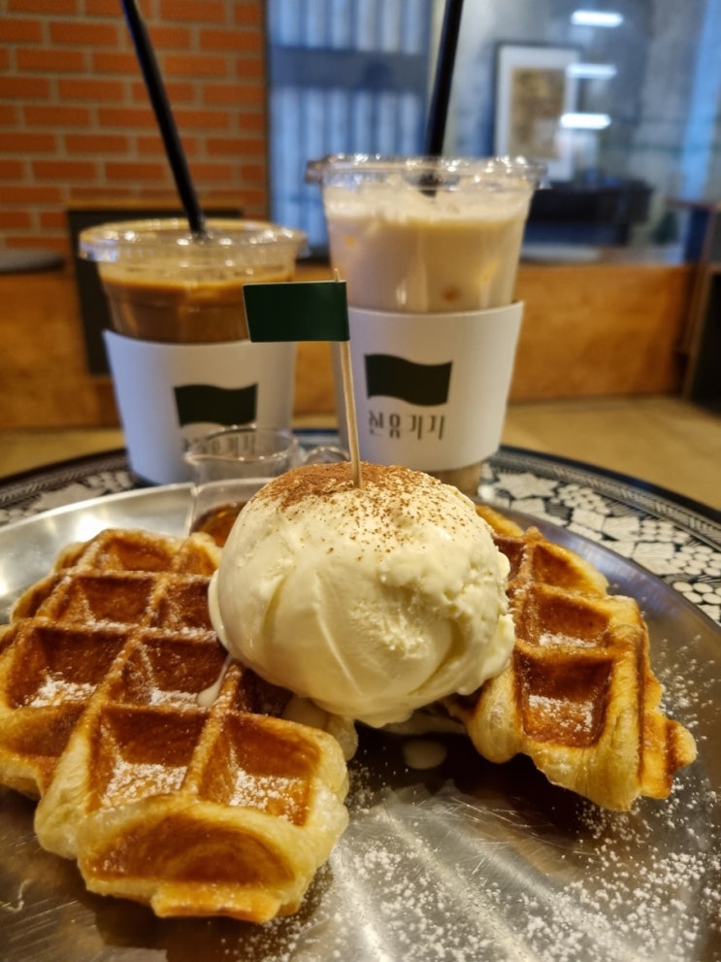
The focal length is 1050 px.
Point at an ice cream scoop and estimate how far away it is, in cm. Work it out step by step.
Position in the image: (364, 591)
Edges: (221, 559), (512, 626)
Size in the image = sqrt((512 - 221)**2 + (626 - 559)**2) = 299 px
True size ~ 7.7 cm
Depth = focal length * true size / size in the image = 1050 * 7.7 / 299 = 27.0 cm
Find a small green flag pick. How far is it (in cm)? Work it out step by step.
Position in the image: (307, 324)
Edges: (279, 283), (361, 485)
Size in the image = sqrt((361 - 279)**2 + (485 - 283)**2) = 218 px
True size ~ 5.5 cm
Depth = focal length * true size / size in the image = 1050 * 5.5 / 218 = 26.5 cm
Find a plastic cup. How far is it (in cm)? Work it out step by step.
Position in the image: (429, 301)
Edges: (420, 158), (443, 479)
Size in the image = sqrt((443 - 420)**2 + (479 - 158)**2) = 322 px
True size ~ 12.1 cm
Depth = focal length * true size / size in the image = 1050 * 12.1 / 322 = 39.5 cm
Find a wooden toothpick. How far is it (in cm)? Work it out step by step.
Position in the image: (349, 407)
Edges: (336, 269), (357, 486)
Size in the image = sqrt((357 - 336)**2 + (486 - 269)**2) = 218 px
True size ~ 5.8 cm
Depth = focal length * true size / size in the image = 1050 * 5.8 / 218 = 27.9 cm
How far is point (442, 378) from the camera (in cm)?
40.7
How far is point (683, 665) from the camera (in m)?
0.317
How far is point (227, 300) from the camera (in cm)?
41.3
